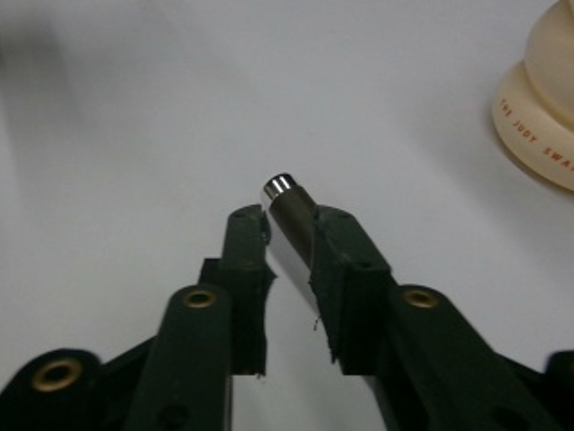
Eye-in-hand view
What distance separates pixel (499,43) from the camera?
a: 0.294 metres
b: 0.529 metres
c: 0.163 metres
d: 0.951 metres
Answer: a: 0.294 metres
Is pixel (476,51) nearer to the camera than pixel (521,266), or the other way round?
a: pixel (476,51)
b: pixel (521,266)
Answer: b: pixel (521,266)
Tell me how far into the scene pixel (18,313) sits, measured from the camera.
a: 0.581 metres
b: 0.149 metres
c: 0.295 metres
d: 0.076 metres
Answer: b: 0.149 metres
dist pixel (499,43) to pixel (162,395)?
a: 0.688 metres
b: 0.332 metres
Answer: b: 0.332 metres
Tell me the distance between the camera and pixel (162,395).
a: 0.050 metres
b: 0.034 metres
c: 0.016 metres
d: 0.023 metres
Answer: a: 0.050 metres
